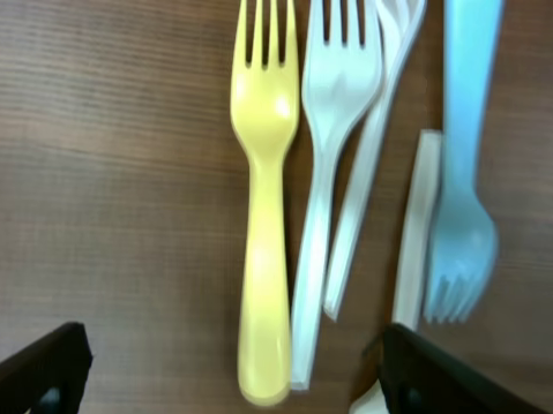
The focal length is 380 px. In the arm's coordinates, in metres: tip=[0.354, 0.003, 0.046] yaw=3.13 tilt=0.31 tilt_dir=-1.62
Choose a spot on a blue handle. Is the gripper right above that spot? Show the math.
Blue handle: at (469, 104)
Where the gripper would land: (232, 268)
Error right in the image ≈ 0.089 m
Error up in the image ≈ 0.067 m
Image right, in the arm's axes = (cos(yaw), sin(yaw)) = (cos(3.13), sin(3.13)) = (-1.000, 0.012)
Image up, in the arm's axes = (-sin(yaw), cos(yaw)) = (-0.012, -1.000)
Move = error right × image right + error up × image up = 0.089 × (-1.000, 0.012) + 0.067 × (-0.012, -1.000) = (-0.090, -0.066) m
Target = tip + move = (0.354, 0.003) + (-0.090, -0.066) = (0.264, -0.063) m
Distance to move = √((-0.090)² + (-0.066)²) = 0.112 m
Lined up (within 0.02 m)? 0.112 ≥ 0.02, so no
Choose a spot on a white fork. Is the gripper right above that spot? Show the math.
White fork: at (343, 67)
Where the gripper would land: (232, 268)
Error right in the image ≈ 0.037 m
Error up in the image ≈ 0.077 m
Image right, in the arm's axes = (cos(yaw), sin(yaw)) = (cos(3.13), sin(3.13)) = (-1.000, 0.012)
Image up, in the arm's axes = (-sin(yaw), cos(yaw)) = (-0.012, -1.000)
Move = error right × image right + error up × image up = 0.037 × (-1.000, 0.012) + 0.077 × (-0.012, -1.000) = (-0.038, -0.077) m
Target = tip + move = (0.354, 0.003) + (-0.038, -0.077) = (0.316, -0.074) m
Distance to move = √((-0.038)² + (-0.077)²) = 0.086 m
Lined up (within 0.02 m)? 0.086 ≥ 0.02, so no
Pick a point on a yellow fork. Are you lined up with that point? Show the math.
Yellow fork: at (266, 108)
Where the gripper would land: (232, 268)
Error right in the image ≈ 0.011 m
Error up in the image ≈ 0.064 m
Image right, in the arm's axes = (cos(yaw), sin(yaw)) = (cos(3.13), sin(3.13)) = (-1.000, 0.012)
Image up, in the arm's axes = (-sin(yaw), cos(yaw)) = (-0.012, -1.000)
Move = error right × image right + error up × image up = 0.011 × (-1.000, 0.012) + 0.064 × (-0.012, -1.000) = (-0.012, -0.064) m
Target = tip + move = (0.354, 0.003) + (-0.012, -0.064) = (0.342, -0.061) m
Distance to move = √((-0.012)² + (-0.064)²) = 0.065 m
Lined up (within 0.02 m)? 0.065 ≥ 0.02, so no
